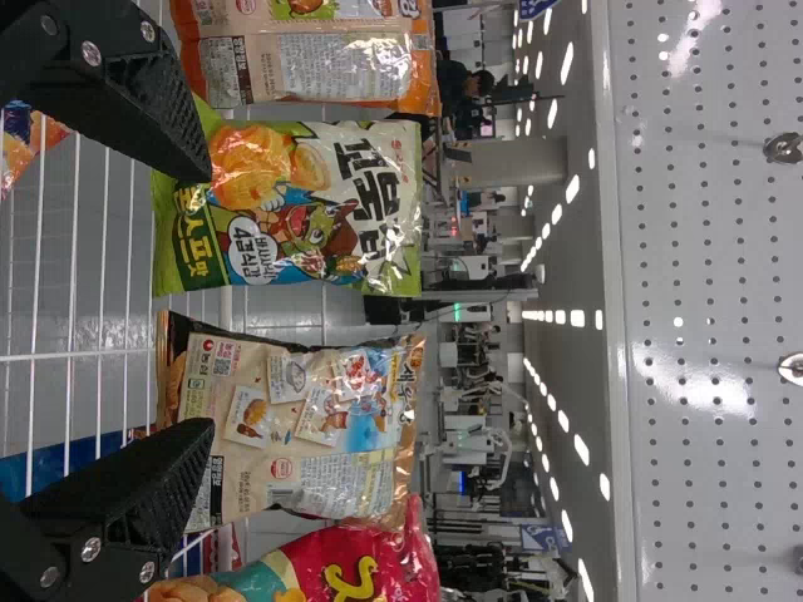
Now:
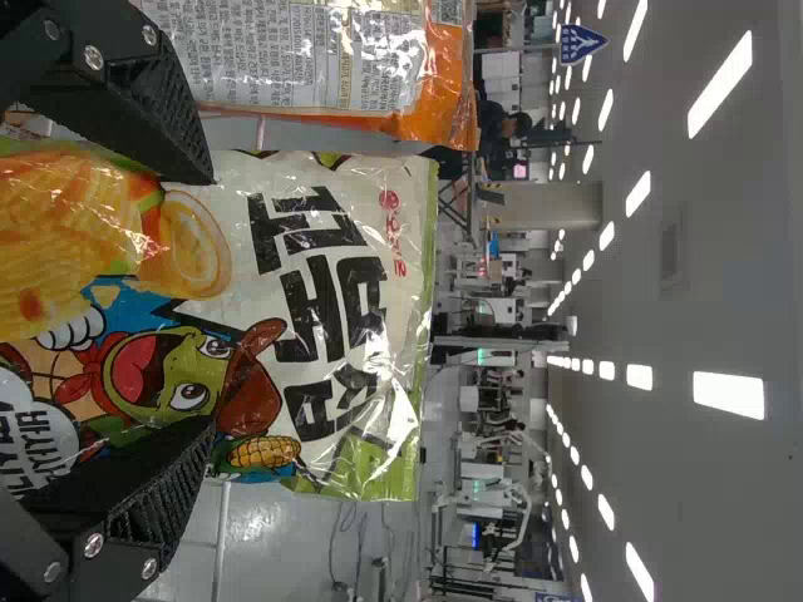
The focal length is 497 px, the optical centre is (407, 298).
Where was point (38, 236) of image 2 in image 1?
[252, 164]
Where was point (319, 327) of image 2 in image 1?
[372, 204]
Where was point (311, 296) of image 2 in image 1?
[367, 189]
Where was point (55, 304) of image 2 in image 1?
[263, 192]
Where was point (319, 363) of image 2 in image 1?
[372, 221]
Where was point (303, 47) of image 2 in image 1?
[352, 68]
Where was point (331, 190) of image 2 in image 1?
[369, 140]
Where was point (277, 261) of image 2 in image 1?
[350, 173]
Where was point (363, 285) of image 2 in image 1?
[389, 185]
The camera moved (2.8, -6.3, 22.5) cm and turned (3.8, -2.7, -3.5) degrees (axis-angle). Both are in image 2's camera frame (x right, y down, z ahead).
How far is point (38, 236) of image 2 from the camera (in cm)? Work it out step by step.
Match in image 1: (252, 164)
Lens distortion: small
Without the rotation = (252, 164) rotated by (-3.8, 2.7, 3.5) degrees = (287, 192)
Shift in x = 287 − 38 = 249 px
Pixels from centre = 287 − 407 = -120 px
Depth = (focal length × move right − pixels from centre × move ahead) ÷ shift = (497 × 2.8 − (-120) × 22.5) ÷ 249 = (1391.6 − (-2700)) ÷ 249 = 4091.6 ÷ 249 = 16.4 cm
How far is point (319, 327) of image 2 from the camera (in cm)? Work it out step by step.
Match in image 1: (372, 204)
Lens distortion: small
Without the rotation = (372, 204) rotated by (-3.8, 2.7, 3.5) degrees = (400, 237)
Shift in y = 237 − 327 = -90 px
Pixels from centre = 237 − 298 = -61 px
Depth = (focal length × move down − pixels from centre × move ahead) ÷ shift = (497 × (-6.3) − (-61) × 22.5) ÷ (-90) = (-3131.1 − (-1372.5)) ÷ (-90) = -1758.6 ÷ (-90) = 19.5 cm
